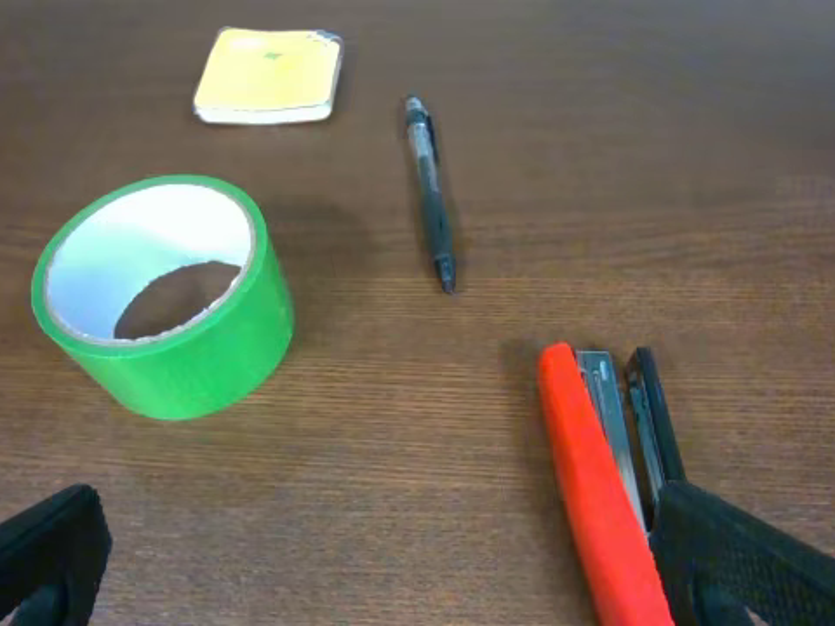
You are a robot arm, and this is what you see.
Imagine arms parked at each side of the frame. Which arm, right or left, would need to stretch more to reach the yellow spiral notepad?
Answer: right
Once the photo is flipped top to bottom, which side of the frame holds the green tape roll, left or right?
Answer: left
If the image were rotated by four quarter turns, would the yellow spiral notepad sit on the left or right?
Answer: left
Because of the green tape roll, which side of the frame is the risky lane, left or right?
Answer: left
